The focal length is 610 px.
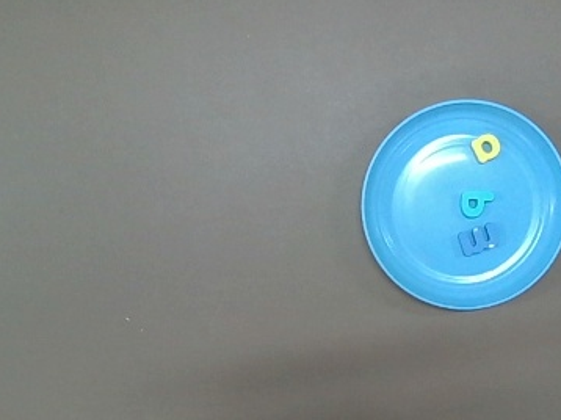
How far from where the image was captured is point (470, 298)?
1.839 ft

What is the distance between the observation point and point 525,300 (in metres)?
0.57

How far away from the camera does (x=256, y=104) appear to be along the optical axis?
1.977 ft

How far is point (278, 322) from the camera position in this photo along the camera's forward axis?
0.60 m

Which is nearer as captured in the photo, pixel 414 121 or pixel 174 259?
pixel 414 121

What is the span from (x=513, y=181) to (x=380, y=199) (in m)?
0.13

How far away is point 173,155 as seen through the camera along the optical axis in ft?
2.01

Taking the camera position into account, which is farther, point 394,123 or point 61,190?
point 61,190

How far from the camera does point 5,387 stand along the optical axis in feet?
2.08

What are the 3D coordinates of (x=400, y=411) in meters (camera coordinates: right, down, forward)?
(0.119, 0.201, 0.586)

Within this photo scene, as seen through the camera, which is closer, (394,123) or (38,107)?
(394,123)

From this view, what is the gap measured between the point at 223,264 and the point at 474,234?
246mm

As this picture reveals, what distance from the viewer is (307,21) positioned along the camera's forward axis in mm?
596

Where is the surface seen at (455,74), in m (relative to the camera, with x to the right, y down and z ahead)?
(0.169, -0.131, 0.579)

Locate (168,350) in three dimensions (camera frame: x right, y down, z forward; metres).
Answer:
(-0.110, 0.140, 0.614)

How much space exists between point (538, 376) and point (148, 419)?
0.39 meters

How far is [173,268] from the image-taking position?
0.61m

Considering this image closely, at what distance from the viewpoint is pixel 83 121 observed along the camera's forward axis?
623 mm

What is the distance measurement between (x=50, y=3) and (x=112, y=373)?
365 mm

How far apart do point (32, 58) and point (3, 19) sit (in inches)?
1.79

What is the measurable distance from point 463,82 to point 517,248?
0.17 m
